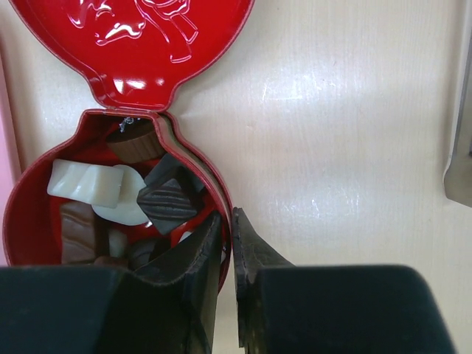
how far forward must the claw go to be level with the lid
Answer in a sentence. Answer: I'd say 0.059 metres.
Please report the left/right offset of the chocolate at (136, 144) from the gripper. Tell me briefly. Answer: Should be 0.044 metres to the left.
how far forward must the claw go to be level with the chocolate at (136, 144)
Tell me briefly. Answer: Still 0.025 metres.
aim check on the lid, tolerance 0.03 metres
True or false? Answer: False.
